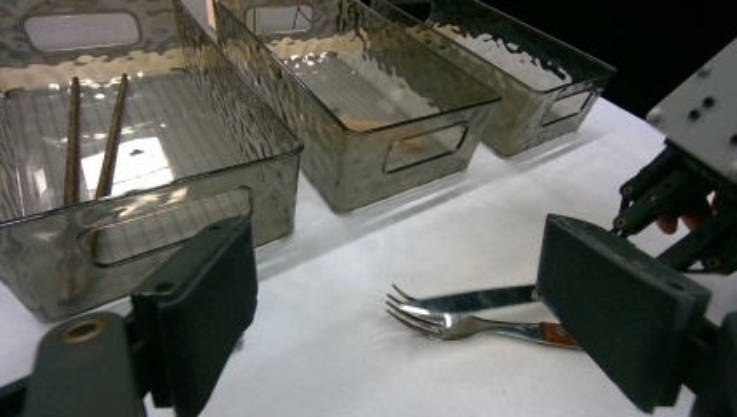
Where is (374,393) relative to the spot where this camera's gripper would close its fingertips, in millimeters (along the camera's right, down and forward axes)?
(-6, 93, 88)

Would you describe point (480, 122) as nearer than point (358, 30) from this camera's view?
Yes

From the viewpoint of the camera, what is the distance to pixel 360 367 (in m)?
0.209

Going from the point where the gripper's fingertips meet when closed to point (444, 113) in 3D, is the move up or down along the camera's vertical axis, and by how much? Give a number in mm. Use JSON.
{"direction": "up", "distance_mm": 75}

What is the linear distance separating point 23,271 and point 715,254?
34.7 centimetres

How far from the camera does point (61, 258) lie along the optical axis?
17.3cm

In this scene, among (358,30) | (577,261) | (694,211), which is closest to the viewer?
(577,261)

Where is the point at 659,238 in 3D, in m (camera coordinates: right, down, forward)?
(0.264, 0.028, 0.336)

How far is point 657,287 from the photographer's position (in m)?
0.064

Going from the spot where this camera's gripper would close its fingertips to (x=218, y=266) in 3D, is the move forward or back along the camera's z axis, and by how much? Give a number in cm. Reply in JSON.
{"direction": "back", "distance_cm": 3.8}

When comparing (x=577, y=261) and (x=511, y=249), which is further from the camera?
(x=511, y=249)

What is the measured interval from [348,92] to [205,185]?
26.7cm

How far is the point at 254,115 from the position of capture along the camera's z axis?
26.6cm

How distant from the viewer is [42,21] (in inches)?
12.33

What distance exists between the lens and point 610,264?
2.89 inches

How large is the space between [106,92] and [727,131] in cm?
45.0

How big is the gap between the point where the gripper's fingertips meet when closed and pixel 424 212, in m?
0.199

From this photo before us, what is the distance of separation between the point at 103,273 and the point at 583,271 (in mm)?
214

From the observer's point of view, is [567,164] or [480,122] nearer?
[480,122]

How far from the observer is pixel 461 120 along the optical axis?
0.293 m

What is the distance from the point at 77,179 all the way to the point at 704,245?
1.302 feet

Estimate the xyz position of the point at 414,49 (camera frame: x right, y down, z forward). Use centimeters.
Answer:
(4.7, -15.7, 37.1)

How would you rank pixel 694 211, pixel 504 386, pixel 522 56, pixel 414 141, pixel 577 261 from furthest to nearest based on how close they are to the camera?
pixel 522 56
pixel 414 141
pixel 694 211
pixel 504 386
pixel 577 261

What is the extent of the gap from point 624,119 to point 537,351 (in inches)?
16.71

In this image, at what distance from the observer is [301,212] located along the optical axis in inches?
11.21

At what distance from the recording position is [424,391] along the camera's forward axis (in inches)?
8.09

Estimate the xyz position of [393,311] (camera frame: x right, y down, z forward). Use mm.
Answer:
(17, 66, 238)
